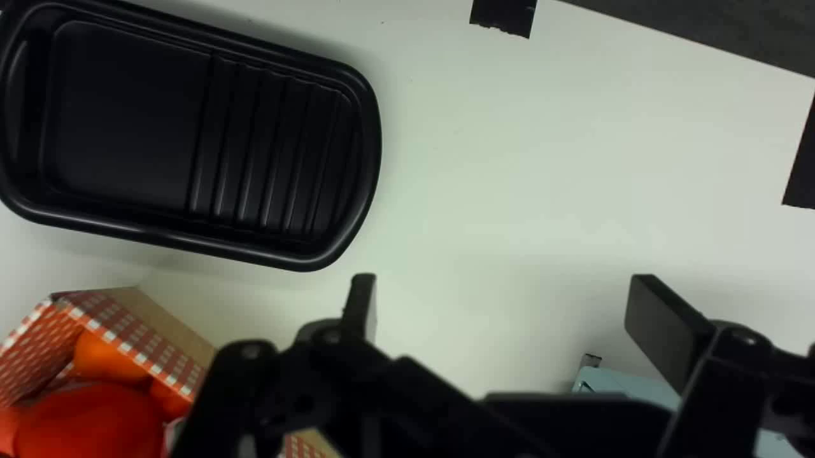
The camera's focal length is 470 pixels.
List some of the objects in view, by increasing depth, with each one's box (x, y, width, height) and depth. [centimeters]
- orange ball: [15, 384, 149, 74]; 28.3 cm
- red checkered box: [0, 288, 337, 170]; 30.0 cm
- orange ball: [73, 330, 77, 55]; 31.2 cm
- orange ball: [0, 406, 22, 50]; 32.2 cm
- orange ball: [150, 379, 42, 43]; 32.4 cm
- black plastic tray: [0, 0, 381, 271]; 32.8 cm

